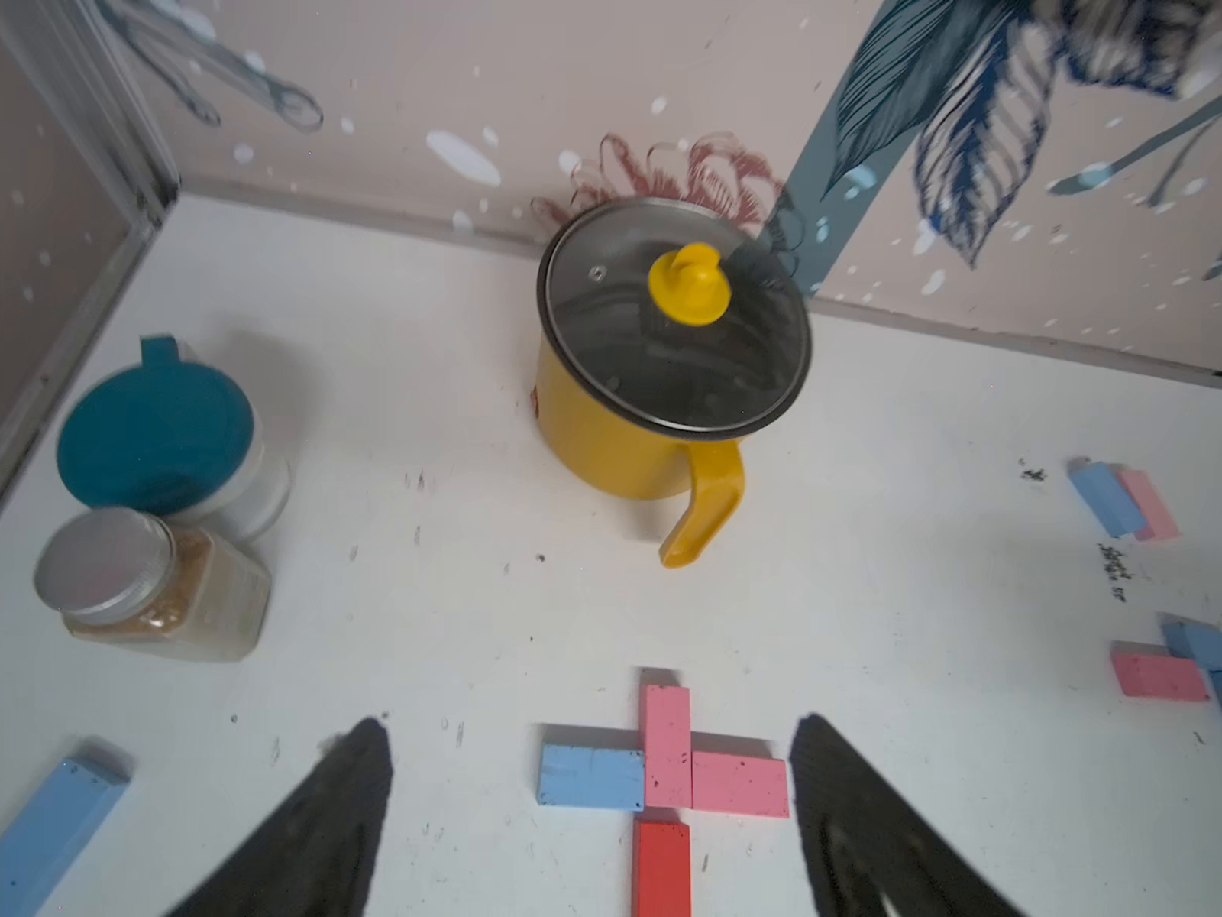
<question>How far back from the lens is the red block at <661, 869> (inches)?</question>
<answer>The depth is 11.0 in.</answer>
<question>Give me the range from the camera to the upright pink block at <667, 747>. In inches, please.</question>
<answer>Looks like 12.1 in.</answer>
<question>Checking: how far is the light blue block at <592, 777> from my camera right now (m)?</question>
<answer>It's roughly 0.293 m from the lens.</answer>
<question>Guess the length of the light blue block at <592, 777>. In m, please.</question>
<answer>I'd say 0.061 m.</answer>
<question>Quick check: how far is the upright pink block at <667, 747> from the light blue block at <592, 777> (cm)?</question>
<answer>4.8 cm</answer>
